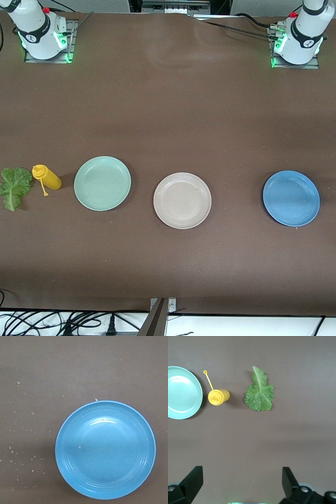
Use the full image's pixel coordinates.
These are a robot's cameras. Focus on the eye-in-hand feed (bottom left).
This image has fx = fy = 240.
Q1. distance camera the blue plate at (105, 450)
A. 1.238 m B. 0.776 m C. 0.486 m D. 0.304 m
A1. C

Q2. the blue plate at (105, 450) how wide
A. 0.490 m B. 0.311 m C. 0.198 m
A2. C

